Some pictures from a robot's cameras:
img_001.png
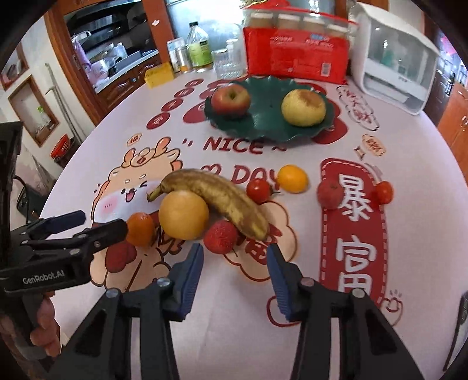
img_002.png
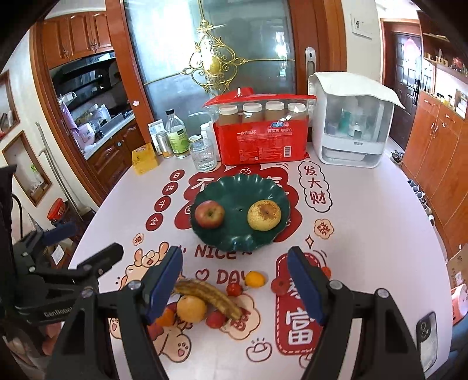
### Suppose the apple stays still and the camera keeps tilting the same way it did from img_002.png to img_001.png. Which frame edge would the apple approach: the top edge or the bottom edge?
The top edge

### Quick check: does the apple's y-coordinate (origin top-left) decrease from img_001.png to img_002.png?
No

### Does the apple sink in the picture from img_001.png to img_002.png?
Yes

